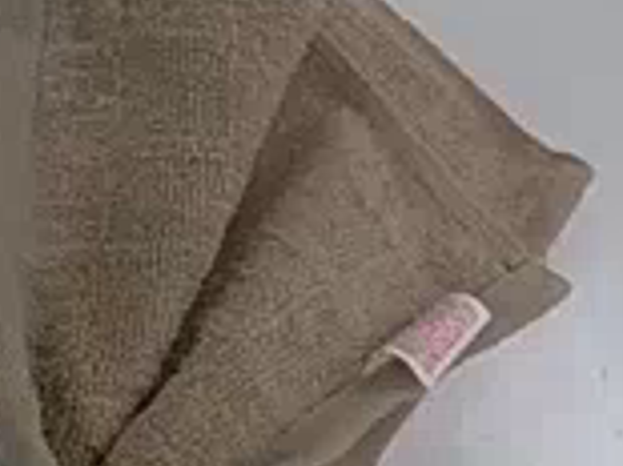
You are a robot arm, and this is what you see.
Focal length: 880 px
Give the depth of the small white tag @ (x=440, y=339) relative to the camera. Tell me briefly.
10.1 inches or so.

Give the depth of the point at (x=343, y=283) relative to the camera. Tell me briefly.
10.0 inches or so.

Give the depth of the point at (x=596, y=158) relative to the camera. Tell me briefly.
13.1 inches or so.

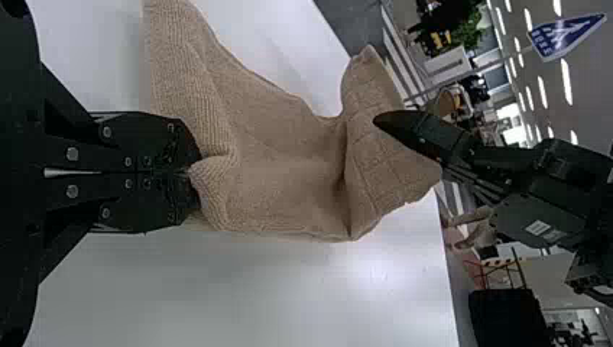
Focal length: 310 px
Give the depth of the point at (x=522, y=330) relative to the camera. Tell me briefly.
146.7 inches or so.

Give the depth of the point at (x=286, y=250) relative to the camera. Tell me briefly.
12.0 inches or so.

Give the depth of the point at (x=560, y=52) relative to the camera. Tell me briefly.
101.2 inches or so.

